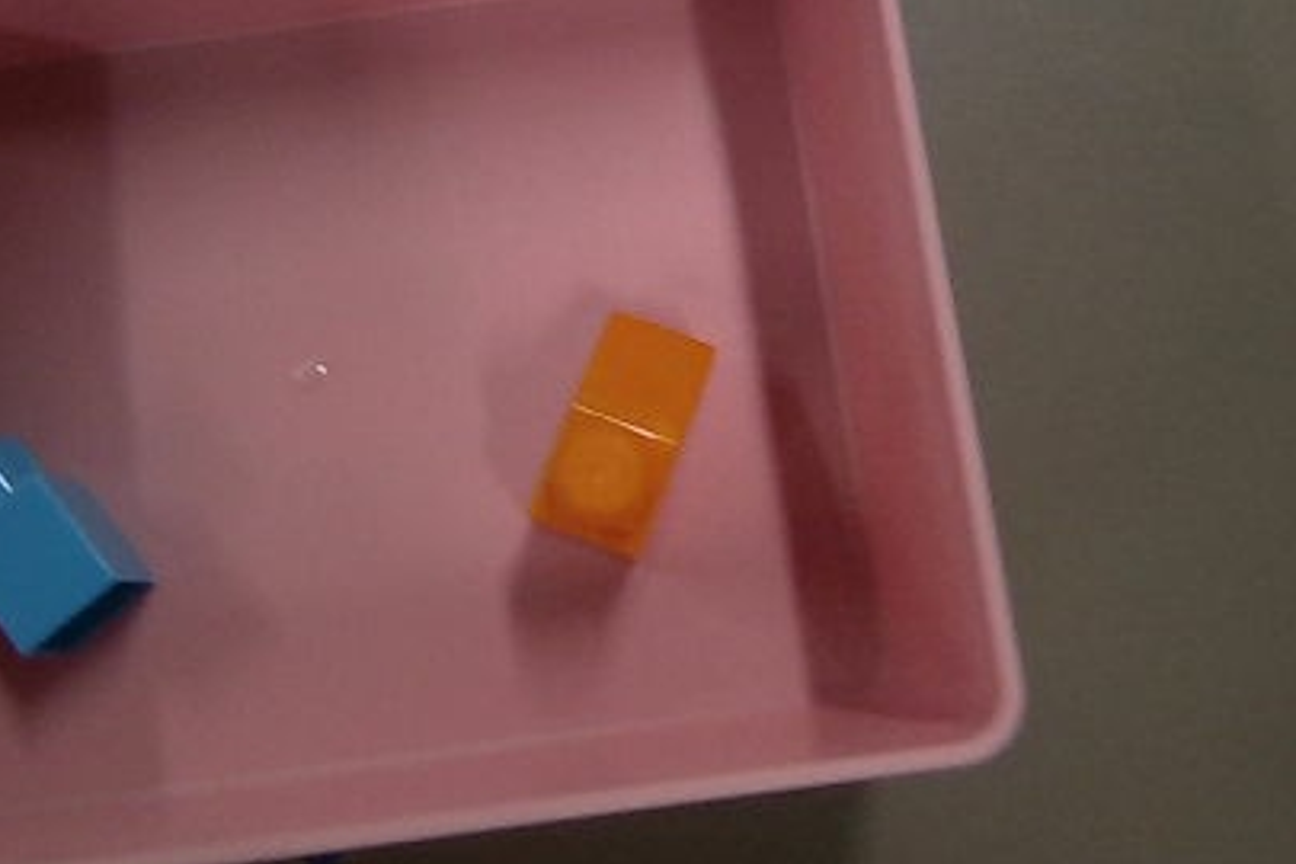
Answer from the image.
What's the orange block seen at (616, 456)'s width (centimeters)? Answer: approx. 3.0 centimeters
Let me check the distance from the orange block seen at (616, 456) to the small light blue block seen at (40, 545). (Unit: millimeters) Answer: approx. 153 millimeters
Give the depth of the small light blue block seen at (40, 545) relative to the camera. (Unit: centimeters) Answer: approx. 38.6 centimeters
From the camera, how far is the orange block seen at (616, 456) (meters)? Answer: approx. 0.364 meters
